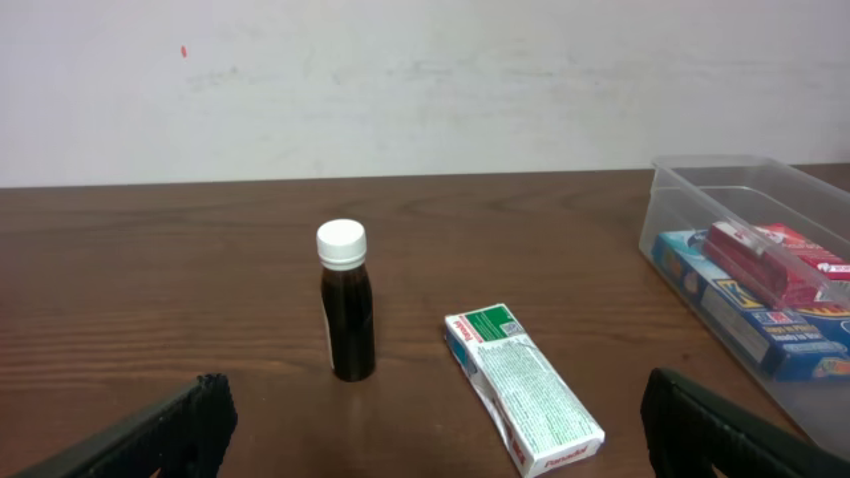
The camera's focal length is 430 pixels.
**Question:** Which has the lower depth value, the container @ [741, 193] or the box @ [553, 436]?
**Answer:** Going with the box.

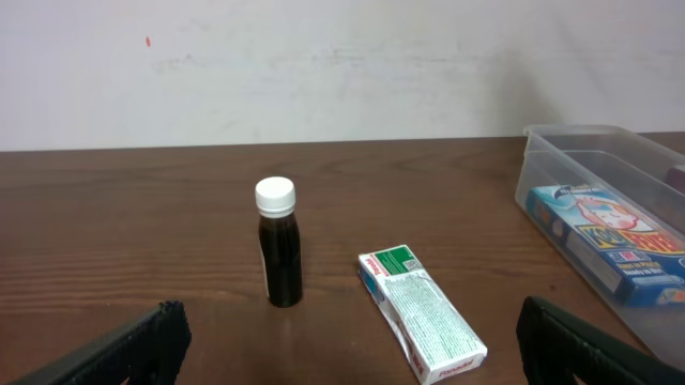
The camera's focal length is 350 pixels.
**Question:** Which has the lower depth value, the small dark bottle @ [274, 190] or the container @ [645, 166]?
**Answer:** Going with the small dark bottle.

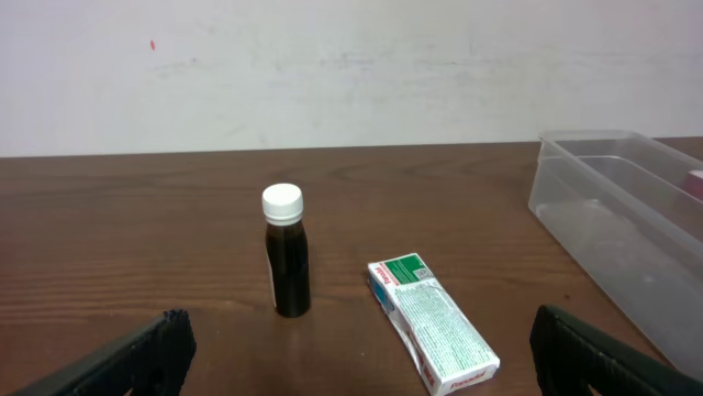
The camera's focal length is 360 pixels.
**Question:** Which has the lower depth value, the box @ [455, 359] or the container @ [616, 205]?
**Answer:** Going with the box.

